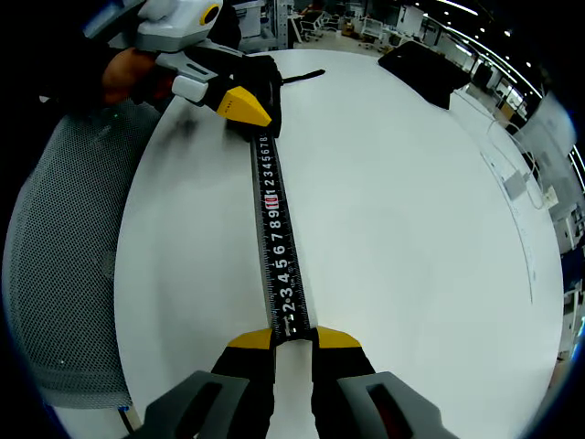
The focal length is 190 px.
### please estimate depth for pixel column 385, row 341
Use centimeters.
11.9 centimeters

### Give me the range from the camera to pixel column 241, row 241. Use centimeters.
14.7 centimeters

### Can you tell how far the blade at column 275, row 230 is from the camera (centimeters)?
12.8 centimeters

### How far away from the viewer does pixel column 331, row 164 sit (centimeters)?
17.5 centimeters

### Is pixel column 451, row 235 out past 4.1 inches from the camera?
yes

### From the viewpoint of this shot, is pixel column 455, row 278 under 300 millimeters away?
yes

